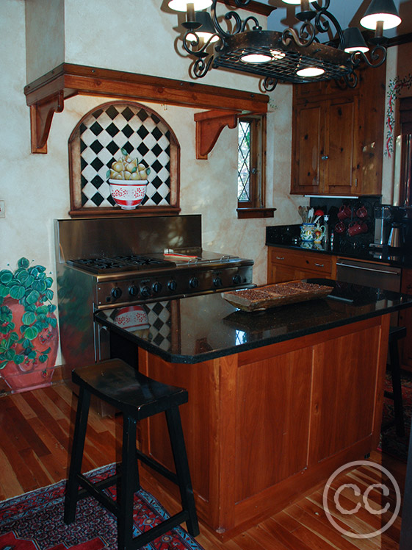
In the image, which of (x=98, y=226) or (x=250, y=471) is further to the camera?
(x=98, y=226)

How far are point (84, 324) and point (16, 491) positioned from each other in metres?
1.13

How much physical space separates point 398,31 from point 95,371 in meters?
3.41

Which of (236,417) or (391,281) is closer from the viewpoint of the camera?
(236,417)

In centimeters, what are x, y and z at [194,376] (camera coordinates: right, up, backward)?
(-5, -41, -204)

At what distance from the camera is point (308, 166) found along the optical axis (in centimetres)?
460

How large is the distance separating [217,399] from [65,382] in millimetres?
2037

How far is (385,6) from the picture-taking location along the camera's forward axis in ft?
6.00

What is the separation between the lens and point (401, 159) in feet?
13.0

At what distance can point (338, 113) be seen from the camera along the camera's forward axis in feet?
14.0

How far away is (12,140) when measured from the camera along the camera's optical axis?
3.27 m

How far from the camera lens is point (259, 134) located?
4.66 metres

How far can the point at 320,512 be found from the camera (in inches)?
86.7

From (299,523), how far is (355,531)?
0.23 m

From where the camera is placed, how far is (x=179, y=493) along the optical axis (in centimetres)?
227

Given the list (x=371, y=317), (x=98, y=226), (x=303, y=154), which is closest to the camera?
(x=371, y=317)

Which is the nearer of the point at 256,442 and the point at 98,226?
the point at 256,442

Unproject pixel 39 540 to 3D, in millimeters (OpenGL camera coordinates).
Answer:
(-679, -1081, -2031)

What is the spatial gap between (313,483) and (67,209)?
2.38 m

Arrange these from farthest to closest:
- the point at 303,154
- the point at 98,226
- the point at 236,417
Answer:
the point at 303,154 → the point at 98,226 → the point at 236,417

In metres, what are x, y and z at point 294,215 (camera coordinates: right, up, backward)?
(0.87, 0.59, -4.94)

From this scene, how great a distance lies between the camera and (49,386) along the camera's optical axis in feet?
11.7

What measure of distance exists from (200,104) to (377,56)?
50.5 inches
